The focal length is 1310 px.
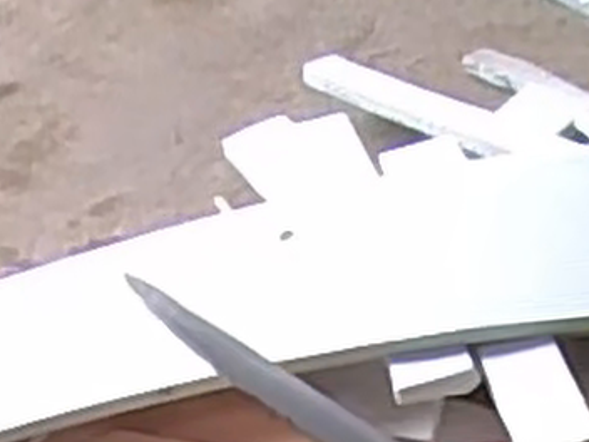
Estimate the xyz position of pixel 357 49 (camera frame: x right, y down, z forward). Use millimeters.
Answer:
(51, -135, 1045)

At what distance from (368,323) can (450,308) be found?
46 millimetres

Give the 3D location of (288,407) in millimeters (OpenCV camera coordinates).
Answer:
(-3, 94, 662)

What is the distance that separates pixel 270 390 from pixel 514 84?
0.386 m

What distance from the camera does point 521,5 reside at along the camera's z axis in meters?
1.052

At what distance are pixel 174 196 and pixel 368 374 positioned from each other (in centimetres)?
31.8

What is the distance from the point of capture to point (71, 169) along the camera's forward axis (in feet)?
3.285

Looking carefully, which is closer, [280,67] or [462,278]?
[462,278]

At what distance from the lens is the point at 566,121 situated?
88.3cm

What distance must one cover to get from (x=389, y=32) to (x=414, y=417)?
0.446 m

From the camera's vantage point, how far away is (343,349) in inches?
27.25

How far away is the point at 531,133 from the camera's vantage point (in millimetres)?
870

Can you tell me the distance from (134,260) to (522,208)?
0.226 meters

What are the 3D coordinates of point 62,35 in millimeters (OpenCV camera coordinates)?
(-185, -150, 1120)

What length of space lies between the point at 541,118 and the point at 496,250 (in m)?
0.184

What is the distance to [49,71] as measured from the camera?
1.090 m

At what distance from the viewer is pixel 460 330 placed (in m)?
0.696

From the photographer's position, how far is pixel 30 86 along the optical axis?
1077 millimetres

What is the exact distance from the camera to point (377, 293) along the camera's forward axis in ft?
2.356
